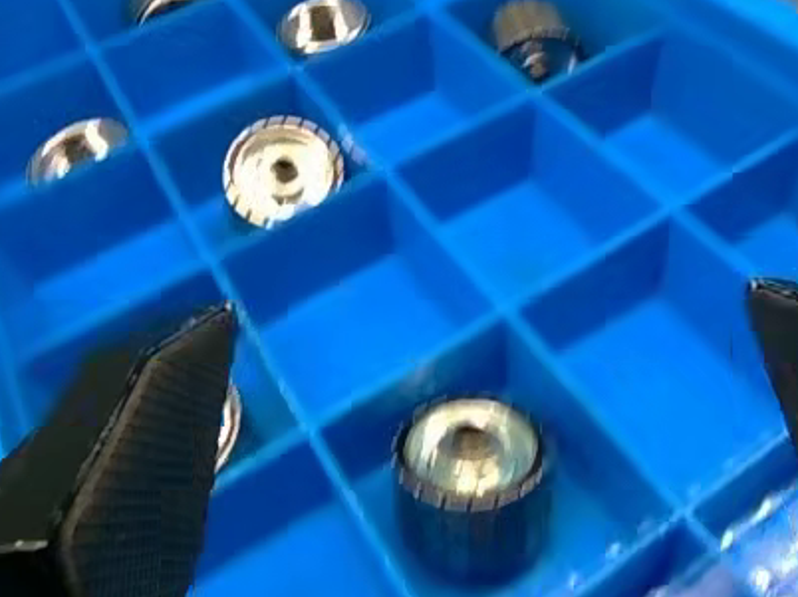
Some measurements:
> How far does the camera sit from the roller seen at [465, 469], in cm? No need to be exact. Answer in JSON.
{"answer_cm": 17}
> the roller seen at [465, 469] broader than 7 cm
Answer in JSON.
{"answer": false}
